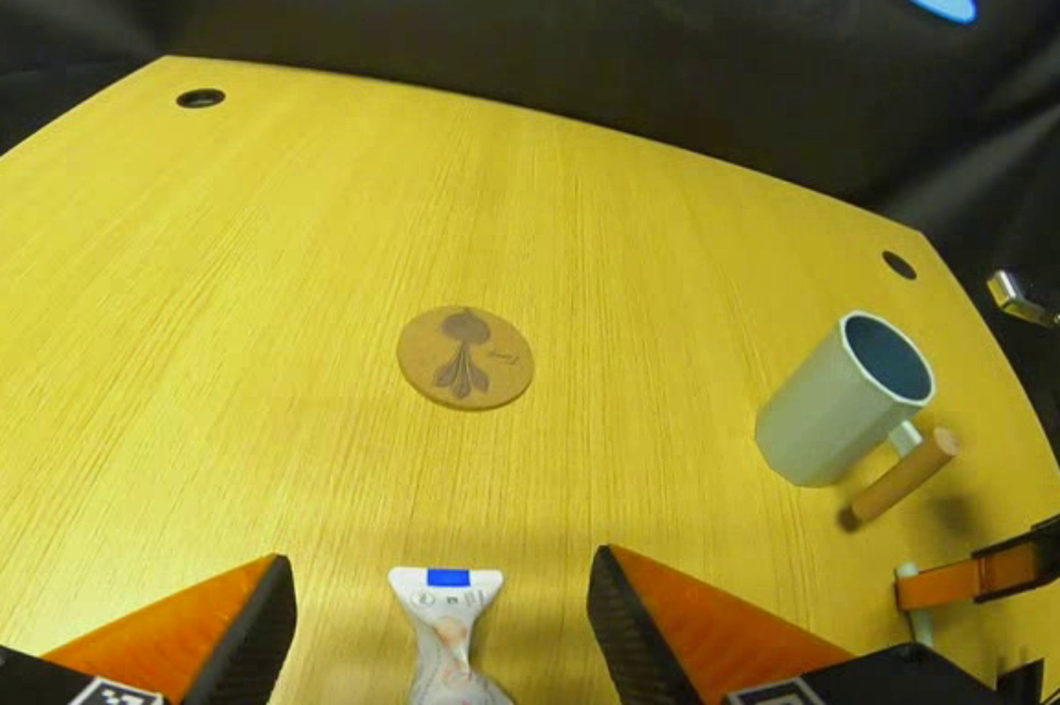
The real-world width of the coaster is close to 8.8 cm.
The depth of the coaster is 37.7 cm.
